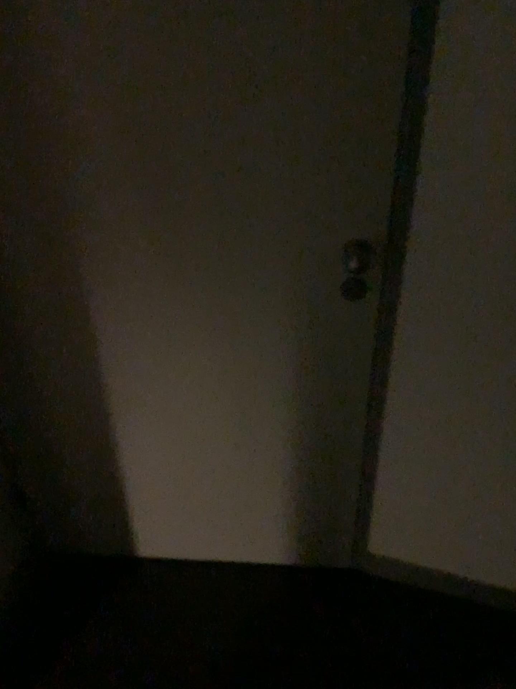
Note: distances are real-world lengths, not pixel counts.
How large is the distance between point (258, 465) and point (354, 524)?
34 centimetres

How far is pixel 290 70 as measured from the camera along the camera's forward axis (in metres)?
0.99

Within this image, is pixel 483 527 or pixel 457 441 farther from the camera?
pixel 483 527

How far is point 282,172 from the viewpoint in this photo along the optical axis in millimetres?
1092

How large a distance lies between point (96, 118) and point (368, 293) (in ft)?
2.06

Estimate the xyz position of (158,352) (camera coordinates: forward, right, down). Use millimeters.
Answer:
(1342, -226, 36)

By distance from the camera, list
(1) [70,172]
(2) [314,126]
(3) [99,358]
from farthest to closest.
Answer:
(3) [99,358] → (1) [70,172] → (2) [314,126]

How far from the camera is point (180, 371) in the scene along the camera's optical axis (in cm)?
137

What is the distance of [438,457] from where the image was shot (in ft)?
4.63

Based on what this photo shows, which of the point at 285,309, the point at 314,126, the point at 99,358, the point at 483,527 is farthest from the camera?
the point at 483,527

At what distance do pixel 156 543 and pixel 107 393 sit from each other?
0.57m

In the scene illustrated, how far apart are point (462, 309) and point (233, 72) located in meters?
0.63

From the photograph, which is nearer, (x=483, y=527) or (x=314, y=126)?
(x=314, y=126)

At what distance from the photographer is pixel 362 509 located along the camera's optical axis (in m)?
1.58

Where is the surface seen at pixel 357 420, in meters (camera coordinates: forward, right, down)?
(1.40, 0.24, 0.20)

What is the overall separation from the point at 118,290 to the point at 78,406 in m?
0.37

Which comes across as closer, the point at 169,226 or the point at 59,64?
the point at 59,64

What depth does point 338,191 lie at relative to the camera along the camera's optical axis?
111cm

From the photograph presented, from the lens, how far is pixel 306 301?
124 centimetres

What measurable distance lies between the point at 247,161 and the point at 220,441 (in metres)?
0.71

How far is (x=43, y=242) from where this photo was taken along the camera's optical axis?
47.8 inches

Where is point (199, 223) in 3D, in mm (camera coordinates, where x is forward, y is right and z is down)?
(1162, -116, -226)

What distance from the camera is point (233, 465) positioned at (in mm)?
1522
